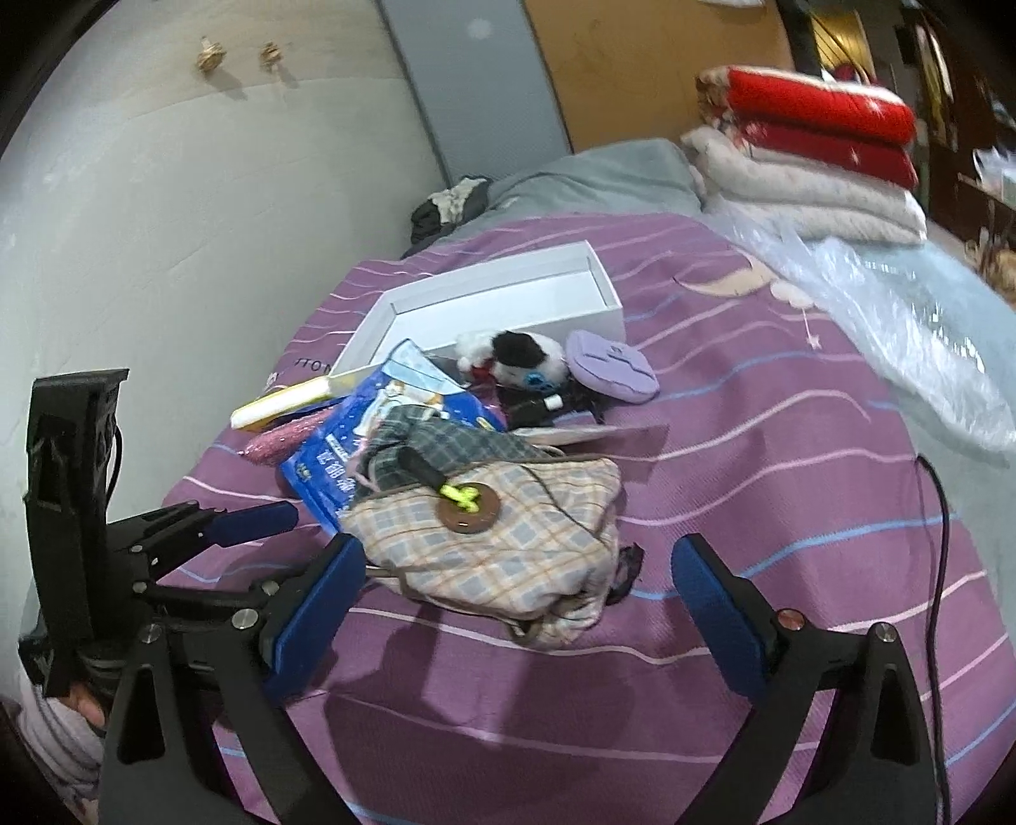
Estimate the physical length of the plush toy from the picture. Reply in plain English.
At its longest, the plush toy measures roughly 3.2 inches.

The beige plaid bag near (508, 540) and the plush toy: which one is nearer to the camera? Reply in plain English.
From the camera's viewpoint, the closer of the beige plaid bag near (508, 540) and the plush toy is the beige plaid bag.

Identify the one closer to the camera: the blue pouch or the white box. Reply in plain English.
Of the two, the blue pouch and the white box, the one nearest the camera is the blue pouch.

